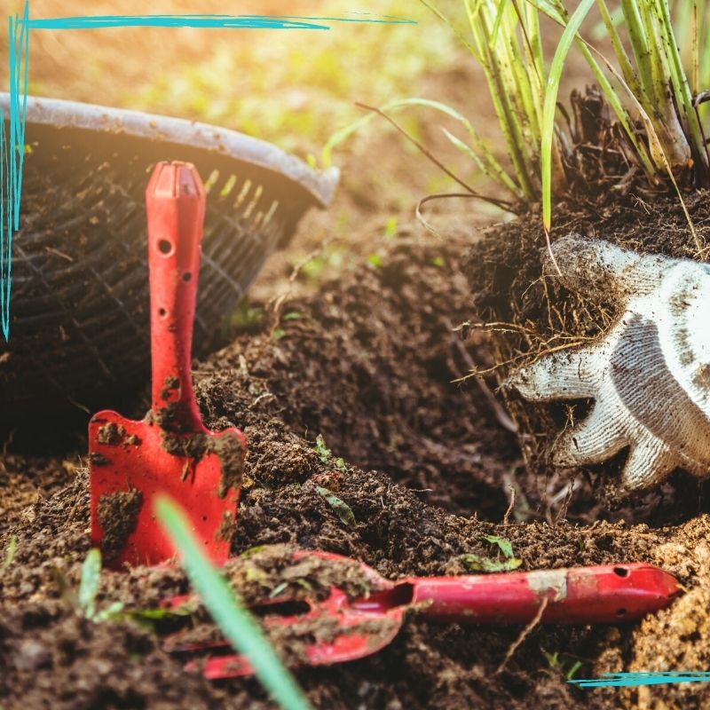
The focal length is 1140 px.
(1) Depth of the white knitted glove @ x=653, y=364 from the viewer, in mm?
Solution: roughly 559 mm
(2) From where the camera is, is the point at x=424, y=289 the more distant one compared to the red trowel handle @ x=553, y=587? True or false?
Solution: true
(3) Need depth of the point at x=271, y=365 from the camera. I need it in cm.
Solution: roughly 65.9 cm
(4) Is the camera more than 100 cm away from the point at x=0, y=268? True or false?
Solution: false
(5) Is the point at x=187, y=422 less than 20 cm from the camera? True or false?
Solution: false
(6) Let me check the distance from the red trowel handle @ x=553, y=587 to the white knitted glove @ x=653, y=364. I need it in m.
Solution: roughly 0.135 m
